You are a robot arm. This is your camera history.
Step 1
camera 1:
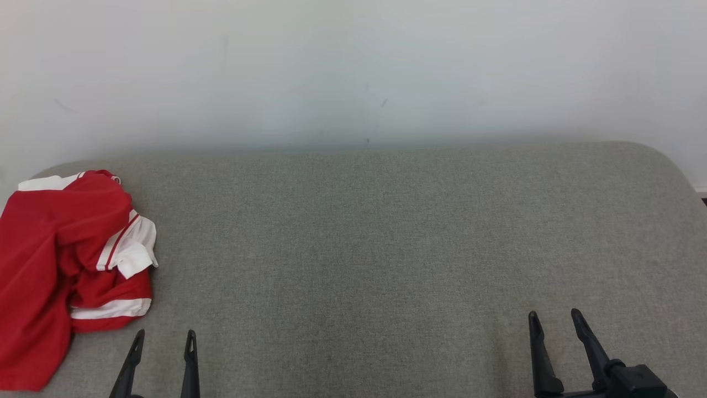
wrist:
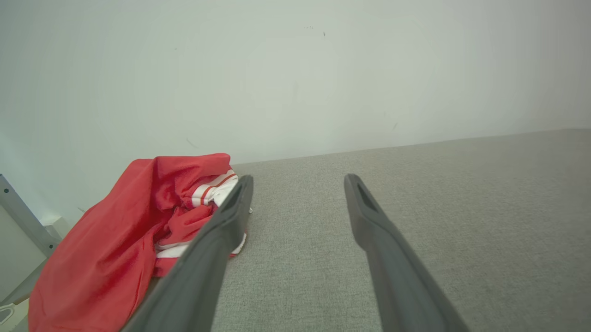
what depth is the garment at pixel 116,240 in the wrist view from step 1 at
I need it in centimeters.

23 centimeters

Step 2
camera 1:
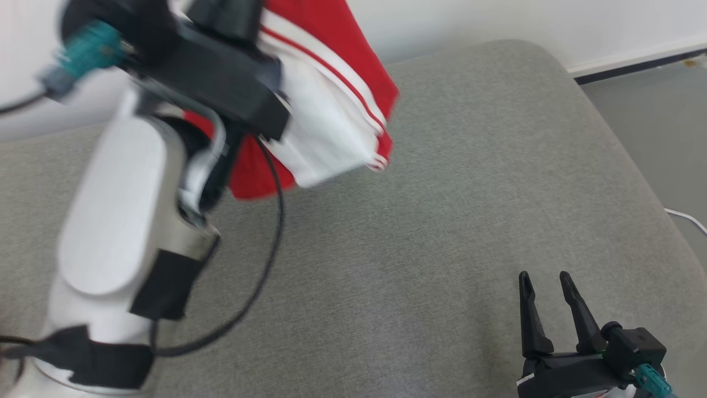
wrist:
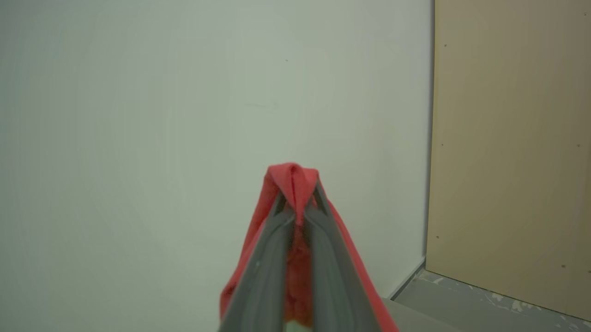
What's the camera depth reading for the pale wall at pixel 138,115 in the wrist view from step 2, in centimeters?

30 centimeters

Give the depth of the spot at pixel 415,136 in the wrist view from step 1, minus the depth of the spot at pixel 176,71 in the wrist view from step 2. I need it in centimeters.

32 centimeters

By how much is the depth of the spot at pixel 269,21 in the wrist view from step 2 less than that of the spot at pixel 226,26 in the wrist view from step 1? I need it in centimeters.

11 centimeters

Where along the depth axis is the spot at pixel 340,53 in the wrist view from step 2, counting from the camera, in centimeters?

54 centimeters

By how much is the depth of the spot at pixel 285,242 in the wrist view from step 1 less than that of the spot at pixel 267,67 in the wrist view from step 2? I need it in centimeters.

15 centimeters

